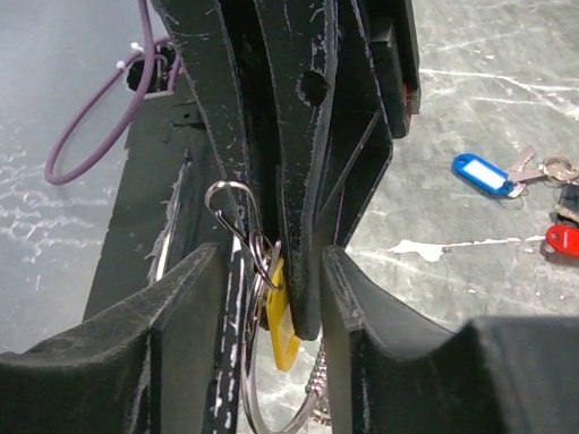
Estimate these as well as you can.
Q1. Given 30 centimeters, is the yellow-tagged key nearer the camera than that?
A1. yes

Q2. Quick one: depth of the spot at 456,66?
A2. 44 centimeters

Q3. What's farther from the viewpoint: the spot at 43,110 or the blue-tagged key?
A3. the spot at 43,110

